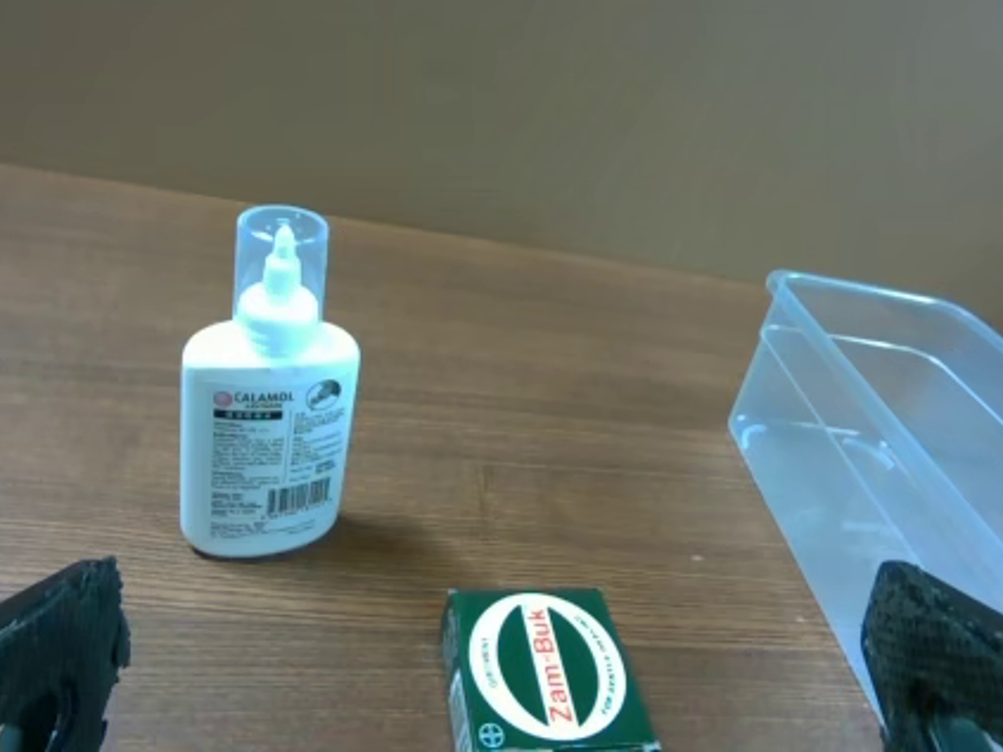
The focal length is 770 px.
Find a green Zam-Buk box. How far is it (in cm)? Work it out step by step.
Location: (537, 667)
Opposite edges: (446, 670), (627, 670)
Apparent size = 627 − 446 = 181 px
True size ≈ 6.3 cm
Distance = focal length × true size ÷ apparent size = 770 × 6.3 ÷ 181 = 26.8 cm
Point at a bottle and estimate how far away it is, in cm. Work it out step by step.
Location: (269, 361)
Opposite edges: (181, 381), (356, 381)
Apparent size = 356 − 181 = 175 px
True size ≈ 6.0 cm
Distance = focal length × true size ÷ apparent size = 770 × 6.0 ÷ 175 = 26.4 cm
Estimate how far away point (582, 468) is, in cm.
40.7
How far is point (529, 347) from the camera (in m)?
0.50
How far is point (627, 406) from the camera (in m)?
0.47
